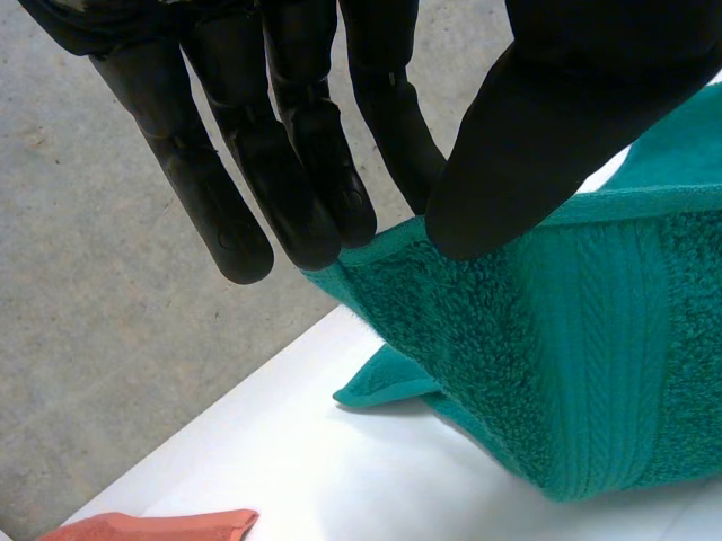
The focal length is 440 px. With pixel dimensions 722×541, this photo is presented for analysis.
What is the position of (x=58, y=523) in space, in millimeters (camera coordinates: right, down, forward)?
(-395, 325, 571)

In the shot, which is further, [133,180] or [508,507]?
[133,180]

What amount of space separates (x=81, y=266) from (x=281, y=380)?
0.298 metres

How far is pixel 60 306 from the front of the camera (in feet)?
1.839

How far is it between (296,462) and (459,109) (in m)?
0.622

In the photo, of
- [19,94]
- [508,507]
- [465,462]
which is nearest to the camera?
[508,507]

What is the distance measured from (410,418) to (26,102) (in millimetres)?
586

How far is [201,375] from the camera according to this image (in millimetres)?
626

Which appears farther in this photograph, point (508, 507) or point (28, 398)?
point (28, 398)

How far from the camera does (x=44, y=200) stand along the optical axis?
0.548 m

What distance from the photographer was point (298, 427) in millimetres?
411

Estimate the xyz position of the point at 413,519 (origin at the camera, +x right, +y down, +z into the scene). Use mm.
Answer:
(29, 137, 246)

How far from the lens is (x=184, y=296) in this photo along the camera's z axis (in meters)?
0.613

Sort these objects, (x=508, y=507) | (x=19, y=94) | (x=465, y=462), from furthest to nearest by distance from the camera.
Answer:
(x=19, y=94)
(x=465, y=462)
(x=508, y=507)

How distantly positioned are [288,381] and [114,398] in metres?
0.252

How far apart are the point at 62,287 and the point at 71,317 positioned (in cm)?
3.9

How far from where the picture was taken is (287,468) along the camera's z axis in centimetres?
36.3

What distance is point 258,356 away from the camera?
0.653 m

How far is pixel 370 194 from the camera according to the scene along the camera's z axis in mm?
703

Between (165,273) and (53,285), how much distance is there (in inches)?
5.19

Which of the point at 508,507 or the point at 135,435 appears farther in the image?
the point at 135,435

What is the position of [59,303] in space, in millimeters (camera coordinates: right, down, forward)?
(-386, 38, 560)

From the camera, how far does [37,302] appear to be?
0.551m
